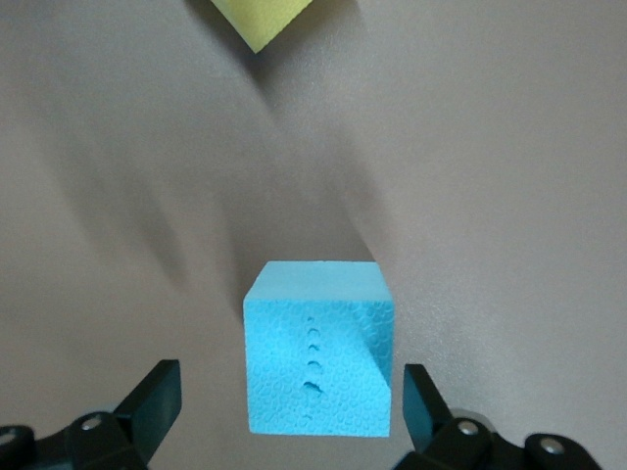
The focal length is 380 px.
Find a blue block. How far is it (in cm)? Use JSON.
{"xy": [318, 317], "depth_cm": 14.7}
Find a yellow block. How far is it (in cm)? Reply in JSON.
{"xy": [258, 20], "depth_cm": 15.9}
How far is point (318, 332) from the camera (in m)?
0.148
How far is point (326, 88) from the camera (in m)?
0.190
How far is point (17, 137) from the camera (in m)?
0.199
